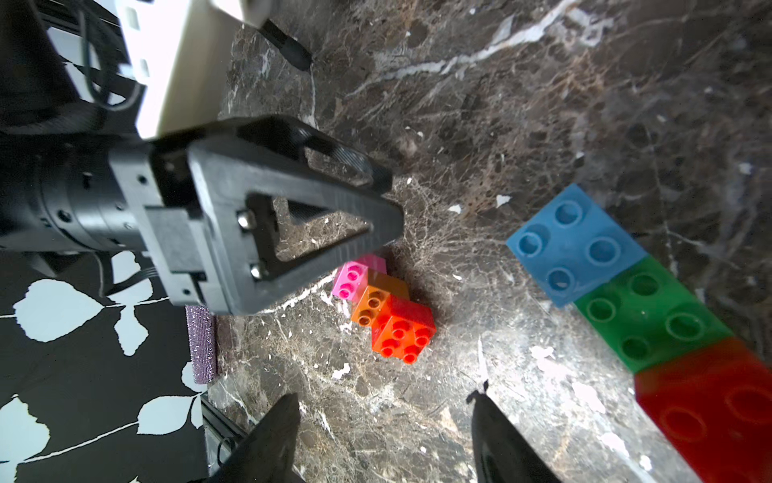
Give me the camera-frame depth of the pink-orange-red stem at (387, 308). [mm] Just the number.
169
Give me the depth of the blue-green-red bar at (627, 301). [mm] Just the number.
105
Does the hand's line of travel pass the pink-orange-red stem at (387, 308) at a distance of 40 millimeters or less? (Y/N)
Y.
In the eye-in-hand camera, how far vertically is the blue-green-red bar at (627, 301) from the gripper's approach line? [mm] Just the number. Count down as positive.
-24
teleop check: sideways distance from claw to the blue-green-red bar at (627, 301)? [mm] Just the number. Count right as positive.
94
